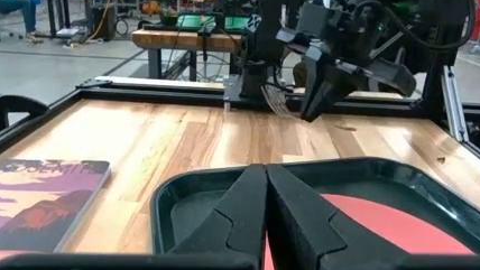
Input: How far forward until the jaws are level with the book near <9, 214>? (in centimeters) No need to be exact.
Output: Something like 23 centimeters.
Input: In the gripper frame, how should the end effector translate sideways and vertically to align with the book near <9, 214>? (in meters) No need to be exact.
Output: Shift 0.25 meters left and 0.17 meters down.
